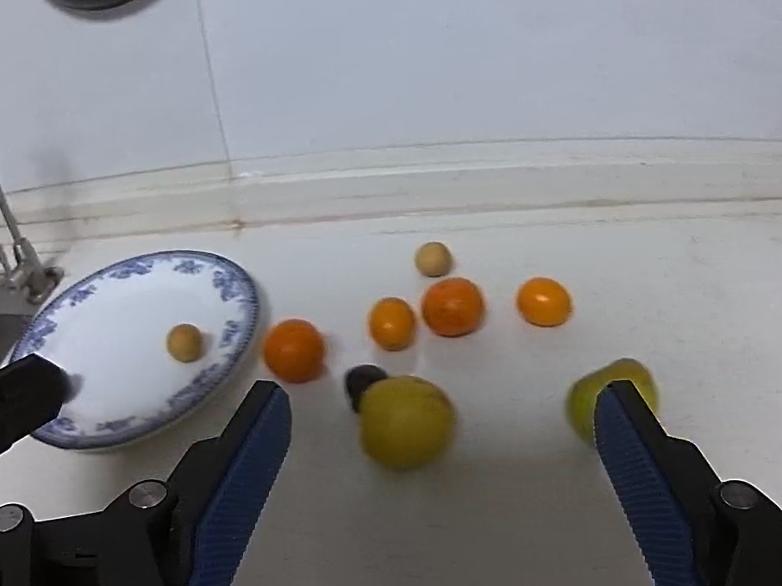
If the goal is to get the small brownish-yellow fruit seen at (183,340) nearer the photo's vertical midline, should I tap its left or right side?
left
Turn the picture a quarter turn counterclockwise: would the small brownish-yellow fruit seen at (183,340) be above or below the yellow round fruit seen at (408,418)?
below
